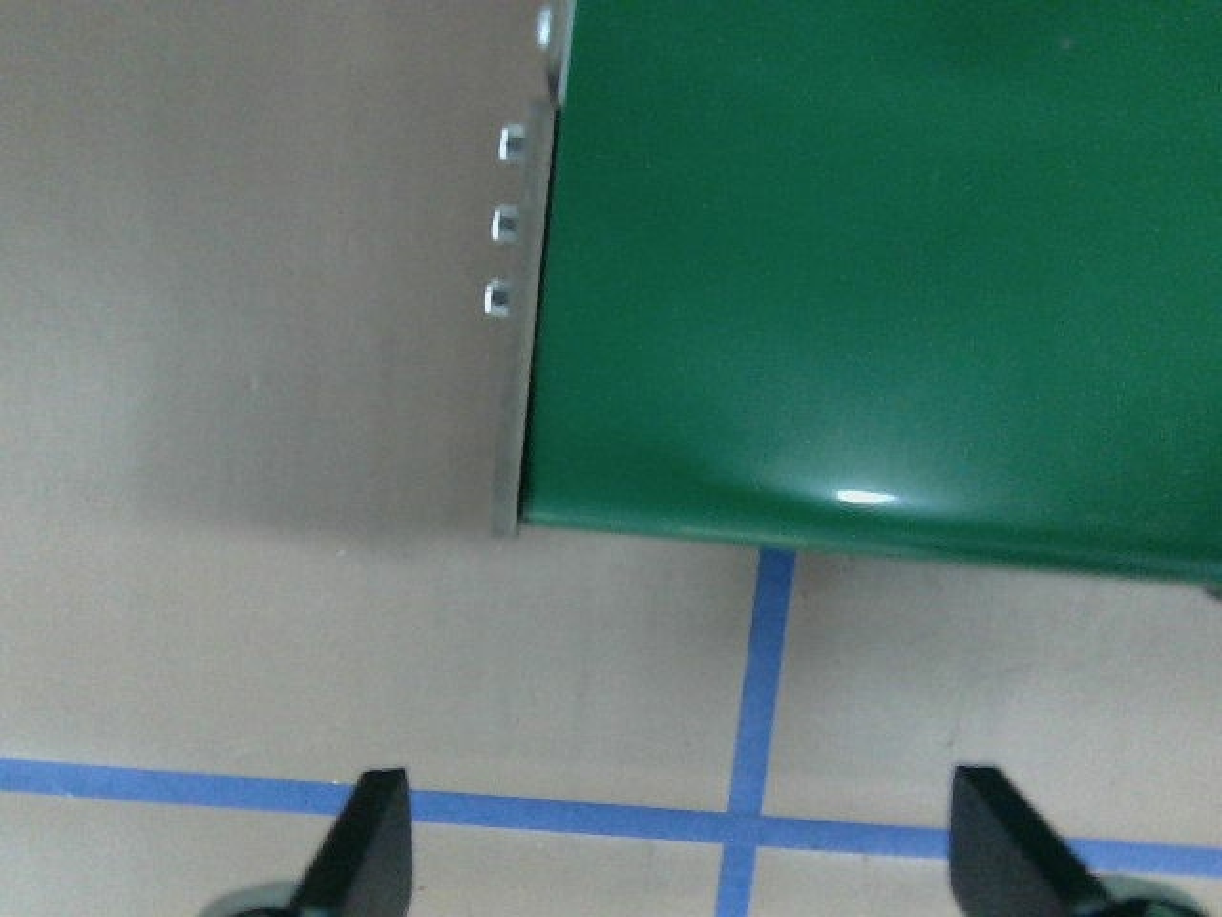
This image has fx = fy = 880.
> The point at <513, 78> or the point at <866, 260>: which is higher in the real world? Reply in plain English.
It's the point at <866, 260>.
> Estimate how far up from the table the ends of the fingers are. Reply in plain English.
The drop is 87 mm.
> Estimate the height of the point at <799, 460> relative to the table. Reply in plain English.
It's 72 mm up.
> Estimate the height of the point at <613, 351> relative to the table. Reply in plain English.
Its height is 72 mm.
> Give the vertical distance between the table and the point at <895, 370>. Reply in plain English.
Its height is 72 mm.
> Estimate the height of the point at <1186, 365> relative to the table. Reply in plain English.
Its height is 72 mm.
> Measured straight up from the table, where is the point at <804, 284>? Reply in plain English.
Its height is 72 mm.
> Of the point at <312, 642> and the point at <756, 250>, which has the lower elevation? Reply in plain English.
It's the point at <312, 642>.
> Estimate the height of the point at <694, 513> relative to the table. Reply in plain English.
Its height is 70 mm.
